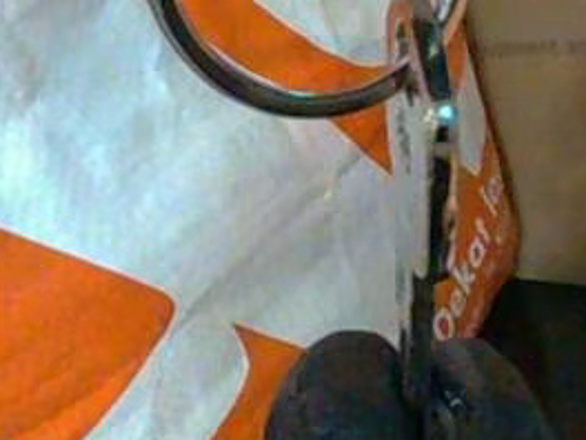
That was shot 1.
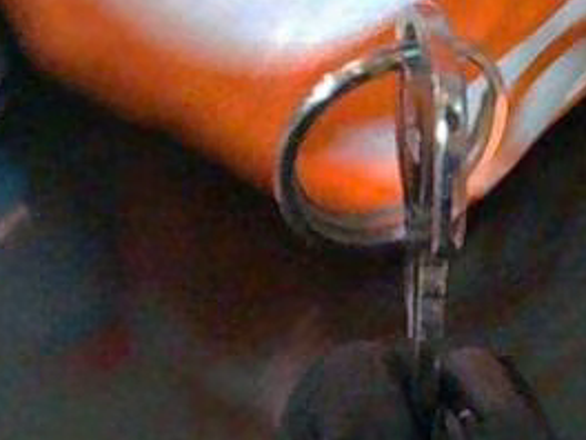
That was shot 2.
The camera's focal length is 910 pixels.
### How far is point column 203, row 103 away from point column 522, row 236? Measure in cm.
11.9

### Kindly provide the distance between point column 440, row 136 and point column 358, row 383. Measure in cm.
2.8

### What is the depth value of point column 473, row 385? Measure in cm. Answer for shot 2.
8.0

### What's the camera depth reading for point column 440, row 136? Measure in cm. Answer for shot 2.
9.4

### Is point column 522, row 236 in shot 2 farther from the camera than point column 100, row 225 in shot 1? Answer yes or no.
yes

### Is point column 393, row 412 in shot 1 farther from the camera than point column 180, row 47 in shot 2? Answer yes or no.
no

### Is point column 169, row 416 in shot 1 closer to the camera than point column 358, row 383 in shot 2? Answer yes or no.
no

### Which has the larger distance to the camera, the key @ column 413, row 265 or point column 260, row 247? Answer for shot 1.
point column 260, row 247

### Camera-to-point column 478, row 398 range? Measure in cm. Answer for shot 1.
7.3

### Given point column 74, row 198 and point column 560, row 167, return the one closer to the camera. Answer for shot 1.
point column 74, row 198

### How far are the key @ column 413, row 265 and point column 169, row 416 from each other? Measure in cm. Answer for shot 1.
16.8

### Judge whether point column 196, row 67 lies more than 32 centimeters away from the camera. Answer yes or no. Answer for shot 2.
no

